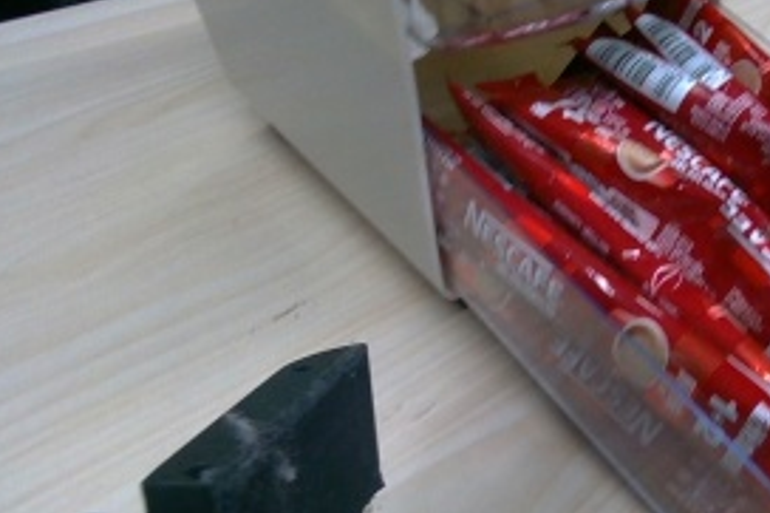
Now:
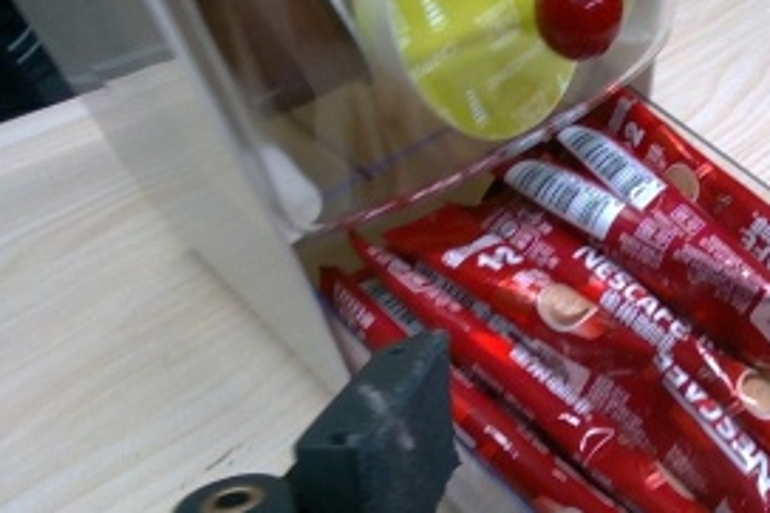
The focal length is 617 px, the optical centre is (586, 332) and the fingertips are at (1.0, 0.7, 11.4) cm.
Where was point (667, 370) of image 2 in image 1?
[733, 217]
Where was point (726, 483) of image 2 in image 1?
out of view
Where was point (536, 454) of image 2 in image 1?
[611, 278]
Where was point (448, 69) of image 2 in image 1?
out of view
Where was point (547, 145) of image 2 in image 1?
[626, 22]
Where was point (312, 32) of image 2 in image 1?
out of view
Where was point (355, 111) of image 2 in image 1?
out of view
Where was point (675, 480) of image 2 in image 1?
[732, 317]
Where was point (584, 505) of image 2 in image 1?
[656, 316]
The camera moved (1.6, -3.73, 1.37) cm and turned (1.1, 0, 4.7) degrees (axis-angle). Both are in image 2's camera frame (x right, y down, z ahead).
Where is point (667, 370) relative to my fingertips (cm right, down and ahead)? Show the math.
Match in image 1: (733, 217)
Lens distortion: small
Corrected for the turn = (733, 217) rotated by (-1.1, 0, -4.7) degrees = (723, 218)
Shift in y = 218 - 370 = -152 px
Pixels from centre = 218 - 332 = -114 px
Depth = (focal length * move down - pixels from centre * move ahead) / shift = (617 * (-3.73) - (-114) * 1.37) / (-152) = (-2301.41 - (-156.18)) / (-152) = -2145.23 / (-152) = 14.1 cm
Right of the camera = (x - centre x) * depth / focal length = (667 - 586) * 14.1 / 617 = 1.9 cm
Down from the camera = (y - centre y) * depth / focal length = (370 - 332) * 14.1 / 617 = 0.9 cm
Offset = (right, down, depth) - fingertips = (1.9, 0.9, 14.1) - (1.0, 0.7, 11.4) = (0.9, 0.2, 2.7) cm
Would closing now pinch that exact spot? no
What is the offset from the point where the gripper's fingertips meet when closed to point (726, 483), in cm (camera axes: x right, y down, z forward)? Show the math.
Match in image 1: out of view, so can't triangulate
Depth ≈ 13.3 cm
Right of the camera = (x - centre x) * depth / focal length = (726 - 586) * 13.3 / 617 = 3.0 cm
Down from the camera = (y - centre y) * depth / focal length = (483 - 332) * 13.3 / 617 = 3.3 cm
Offset = (right, down, depth) - fingertips = (3.0, 3.3, 13.3) - (1.0, 0.7, 11.4) = (2.0, 2.6, 1.9) cm
Would closing now pinch that exact spot? no
